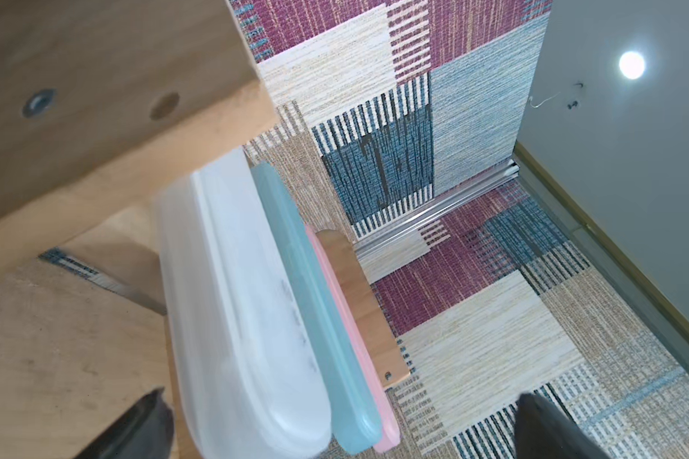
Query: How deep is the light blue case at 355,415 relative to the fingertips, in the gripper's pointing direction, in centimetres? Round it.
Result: About 7 centimetres, forward only.
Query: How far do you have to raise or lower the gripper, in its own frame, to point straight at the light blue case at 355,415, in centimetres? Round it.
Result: The gripper should go 11 centimetres down.
